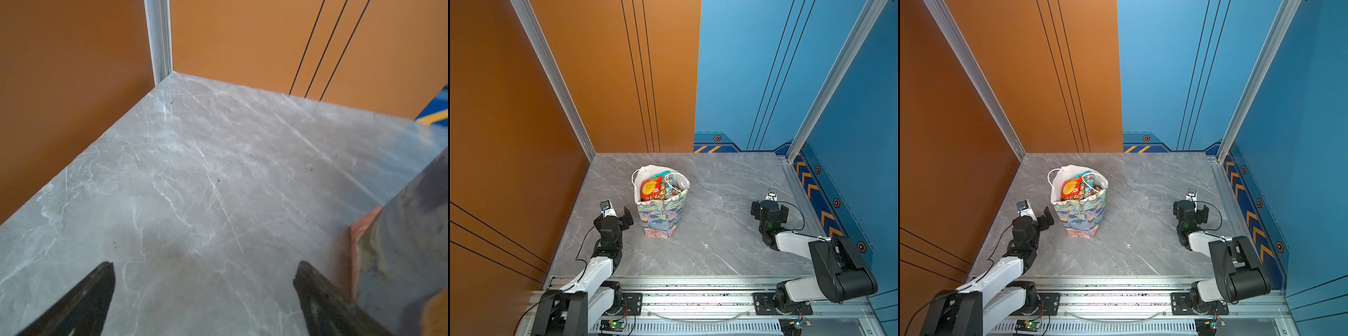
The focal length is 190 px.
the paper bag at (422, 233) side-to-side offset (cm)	14 to the right
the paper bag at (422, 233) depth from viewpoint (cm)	12
